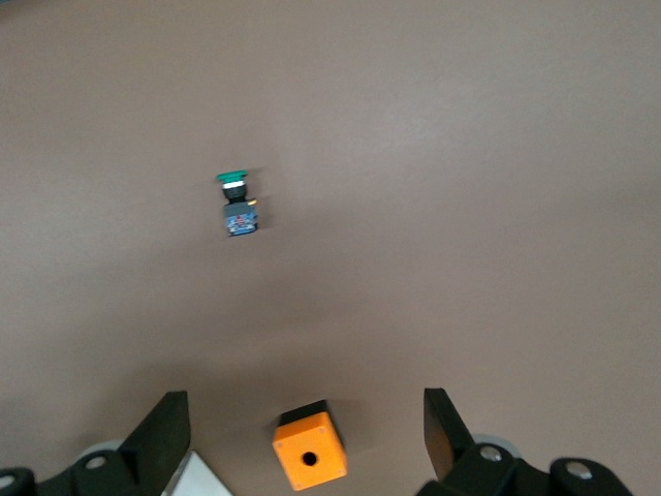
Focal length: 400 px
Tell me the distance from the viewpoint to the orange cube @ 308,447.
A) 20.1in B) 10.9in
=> A
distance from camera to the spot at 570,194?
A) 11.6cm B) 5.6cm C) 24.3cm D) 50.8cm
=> D
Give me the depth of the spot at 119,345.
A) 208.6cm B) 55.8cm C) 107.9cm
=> B
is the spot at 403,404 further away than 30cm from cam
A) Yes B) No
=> A
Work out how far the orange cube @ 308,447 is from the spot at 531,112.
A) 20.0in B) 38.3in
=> A
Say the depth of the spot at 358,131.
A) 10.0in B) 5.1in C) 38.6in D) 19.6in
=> D
